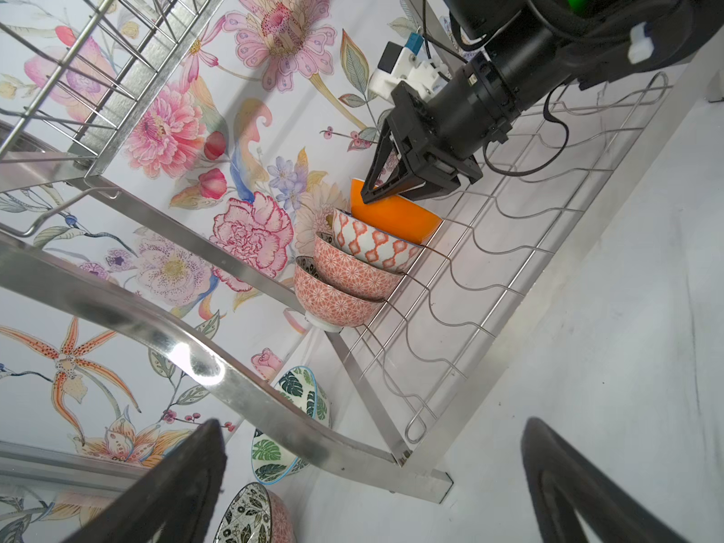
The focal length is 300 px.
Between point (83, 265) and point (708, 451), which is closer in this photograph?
point (708, 451)

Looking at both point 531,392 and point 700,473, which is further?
point 531,392

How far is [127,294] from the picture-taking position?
177 millimetres

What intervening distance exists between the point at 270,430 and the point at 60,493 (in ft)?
1.931

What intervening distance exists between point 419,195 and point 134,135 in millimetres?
403

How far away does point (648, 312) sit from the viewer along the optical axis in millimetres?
203

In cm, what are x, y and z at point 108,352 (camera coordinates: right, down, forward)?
(-39.6, 11.9, 49.8)

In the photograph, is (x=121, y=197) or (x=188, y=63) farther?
(x=188, y=63)

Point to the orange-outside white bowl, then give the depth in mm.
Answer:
[394,219], 305 mm

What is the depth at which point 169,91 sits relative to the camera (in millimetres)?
417

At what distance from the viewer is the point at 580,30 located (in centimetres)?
15.9

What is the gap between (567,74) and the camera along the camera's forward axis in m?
0.189

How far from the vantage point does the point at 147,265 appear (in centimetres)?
47.8

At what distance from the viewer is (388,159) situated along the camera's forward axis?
0.290 metres

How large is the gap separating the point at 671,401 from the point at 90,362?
685 mm

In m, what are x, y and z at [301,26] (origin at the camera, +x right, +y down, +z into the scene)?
(-0.088, -0.336, 0.444)

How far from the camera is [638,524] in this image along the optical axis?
0.189ft

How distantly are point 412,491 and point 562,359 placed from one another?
0.478ft
